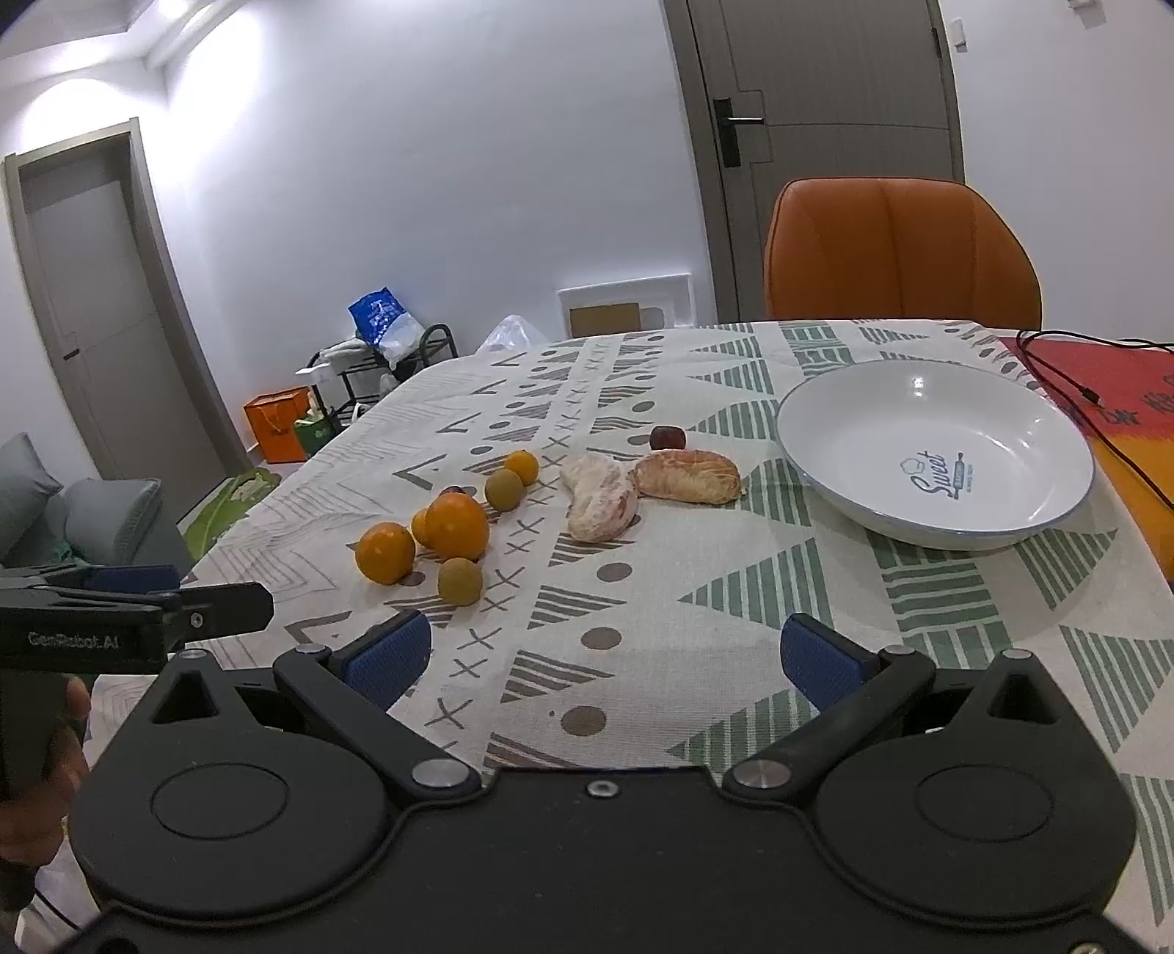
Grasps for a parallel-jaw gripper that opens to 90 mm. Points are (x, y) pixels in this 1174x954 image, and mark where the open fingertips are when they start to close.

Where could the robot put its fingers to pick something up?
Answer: [[429, 572], [503, 604]]

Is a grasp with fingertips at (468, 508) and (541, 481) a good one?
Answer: Yes

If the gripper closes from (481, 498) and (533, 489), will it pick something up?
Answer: Yes

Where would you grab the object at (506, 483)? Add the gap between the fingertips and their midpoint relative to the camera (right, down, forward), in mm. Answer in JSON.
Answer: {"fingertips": [[470, 496], [544, 498]], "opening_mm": 58, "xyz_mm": [-66, 9, 367]}

